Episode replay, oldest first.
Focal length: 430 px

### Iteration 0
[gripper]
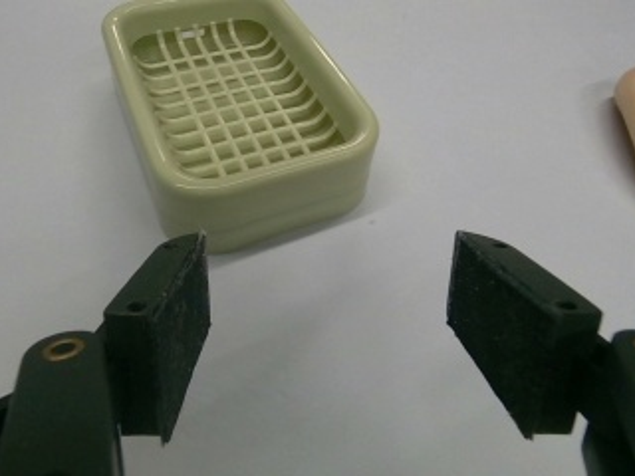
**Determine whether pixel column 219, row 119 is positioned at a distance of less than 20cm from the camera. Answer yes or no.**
yes

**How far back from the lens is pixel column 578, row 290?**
Close to 16.8cm.

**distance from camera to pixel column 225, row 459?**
Approximately 11.9cm.


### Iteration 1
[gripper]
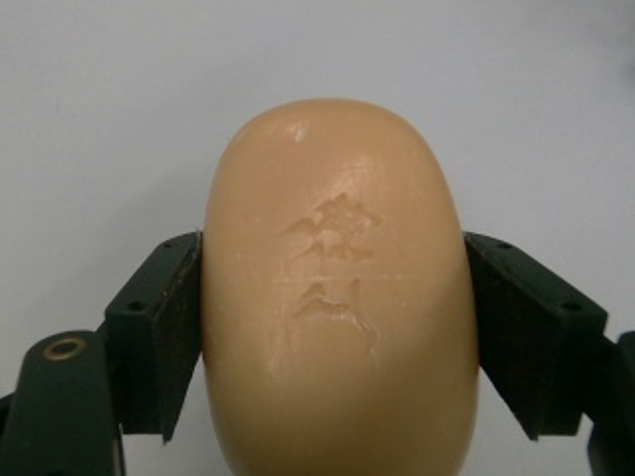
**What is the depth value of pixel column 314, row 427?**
Approximately 7.1cm.


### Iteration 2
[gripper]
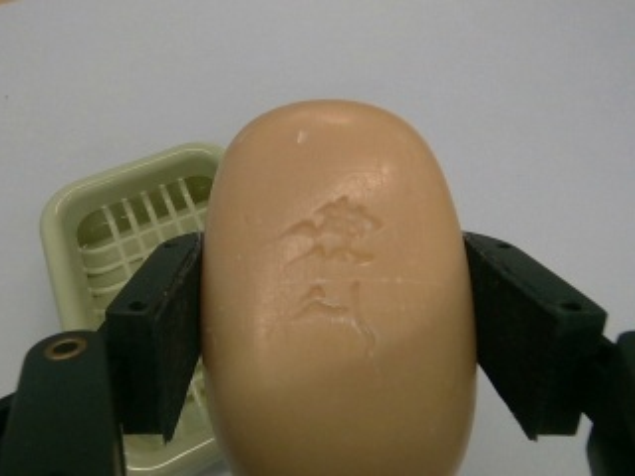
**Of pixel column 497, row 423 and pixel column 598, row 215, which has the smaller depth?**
I'd say pixel column 497, row 423.

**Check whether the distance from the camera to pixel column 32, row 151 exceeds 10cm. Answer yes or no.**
yes

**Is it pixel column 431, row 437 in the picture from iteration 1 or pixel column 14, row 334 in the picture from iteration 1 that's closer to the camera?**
I'd say pixel column 431, row 437 in the picture from iteration 1.


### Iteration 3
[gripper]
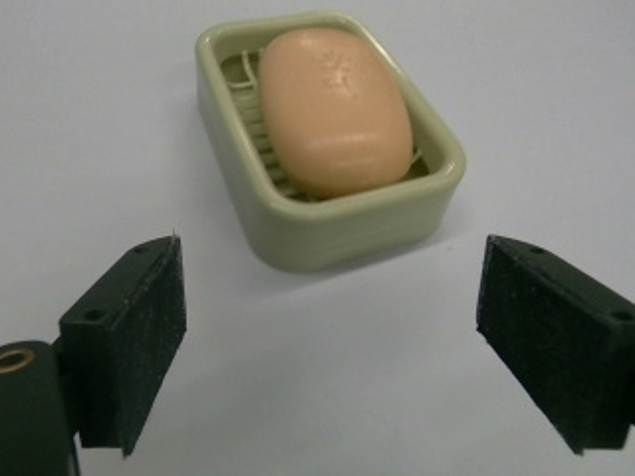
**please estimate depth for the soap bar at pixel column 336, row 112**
Roughly 15.9cm.

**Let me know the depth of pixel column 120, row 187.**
17.8cm.

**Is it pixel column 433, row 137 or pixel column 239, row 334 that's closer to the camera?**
pixel column 239, row 334

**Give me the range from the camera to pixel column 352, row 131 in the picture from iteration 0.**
16.3cm from the camera.

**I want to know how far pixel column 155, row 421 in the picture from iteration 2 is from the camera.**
I'd say 6.8cm.

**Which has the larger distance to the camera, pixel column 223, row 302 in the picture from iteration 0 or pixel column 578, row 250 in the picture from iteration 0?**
Pixel column 578, row 250 in the picture from iteration 0, I'd say.

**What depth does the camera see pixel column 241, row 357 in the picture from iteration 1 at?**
Depth: 7.5cm.

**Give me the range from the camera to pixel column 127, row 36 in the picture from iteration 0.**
About 18.6cm.

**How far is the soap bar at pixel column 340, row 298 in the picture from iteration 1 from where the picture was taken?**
7.6cm from the camera.

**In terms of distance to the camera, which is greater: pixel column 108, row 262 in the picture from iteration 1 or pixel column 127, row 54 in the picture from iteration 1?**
Pixel column 127, row 54 in the picture from iteration 1, I'd say.

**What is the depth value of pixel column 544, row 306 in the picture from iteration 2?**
Around 7.1cm.

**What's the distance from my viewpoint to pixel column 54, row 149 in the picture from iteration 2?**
The camera is 21.8cm from pixel column 54, row 149 in the picture from iteration 2.

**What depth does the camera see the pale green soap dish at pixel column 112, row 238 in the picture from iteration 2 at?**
18.1cm, roughly.

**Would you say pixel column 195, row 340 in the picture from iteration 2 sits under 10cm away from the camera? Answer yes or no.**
yes

